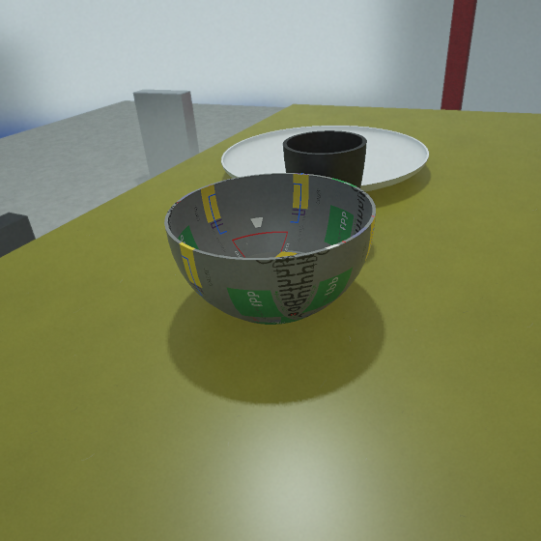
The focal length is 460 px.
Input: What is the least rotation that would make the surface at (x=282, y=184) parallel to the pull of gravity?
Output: about 3°
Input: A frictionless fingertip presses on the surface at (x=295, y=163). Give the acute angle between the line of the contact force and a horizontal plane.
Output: about 3°
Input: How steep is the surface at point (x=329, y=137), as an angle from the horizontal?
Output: about 88°
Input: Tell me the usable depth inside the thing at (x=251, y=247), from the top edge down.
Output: about 5.2 cm
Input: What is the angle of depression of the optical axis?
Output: about 31°
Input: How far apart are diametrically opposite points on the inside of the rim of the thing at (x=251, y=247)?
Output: about 11.9 cm
